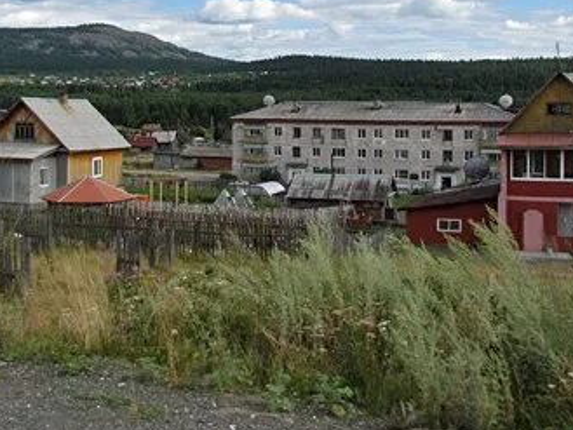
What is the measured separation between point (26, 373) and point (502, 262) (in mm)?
3286

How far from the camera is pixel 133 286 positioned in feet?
26.0

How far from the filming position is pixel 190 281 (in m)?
7.84

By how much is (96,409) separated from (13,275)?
335 centimetres

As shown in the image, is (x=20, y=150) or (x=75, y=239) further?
(x=20, y=150)

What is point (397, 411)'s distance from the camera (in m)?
5.33

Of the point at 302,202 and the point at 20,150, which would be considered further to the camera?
the point at 302,202

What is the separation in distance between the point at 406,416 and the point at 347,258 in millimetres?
2403

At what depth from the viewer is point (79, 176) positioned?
46.0 meters

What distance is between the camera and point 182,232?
22053 millimetres

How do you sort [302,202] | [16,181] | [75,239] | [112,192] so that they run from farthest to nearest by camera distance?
[302,202] → [16,181] → [112,192] → [75,239]

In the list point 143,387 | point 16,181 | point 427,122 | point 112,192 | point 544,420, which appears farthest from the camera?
point 427,122

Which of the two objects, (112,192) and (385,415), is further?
(112,192)

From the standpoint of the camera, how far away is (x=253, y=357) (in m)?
6.32

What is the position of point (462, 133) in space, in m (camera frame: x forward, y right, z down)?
(76.27, 14.74, -6.84)

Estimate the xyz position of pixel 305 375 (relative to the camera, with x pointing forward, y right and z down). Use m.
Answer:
(5.99, 0.13, 1.03)

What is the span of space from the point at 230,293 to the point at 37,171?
39.4 metres

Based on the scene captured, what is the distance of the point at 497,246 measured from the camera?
6163 millimetres

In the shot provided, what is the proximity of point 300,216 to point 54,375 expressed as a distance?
48.5 ft

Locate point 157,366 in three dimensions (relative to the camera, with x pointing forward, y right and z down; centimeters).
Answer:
(633, -86, 101)

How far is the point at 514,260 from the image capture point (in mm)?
6084

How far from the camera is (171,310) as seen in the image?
7043mm

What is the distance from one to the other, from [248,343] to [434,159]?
239 ft
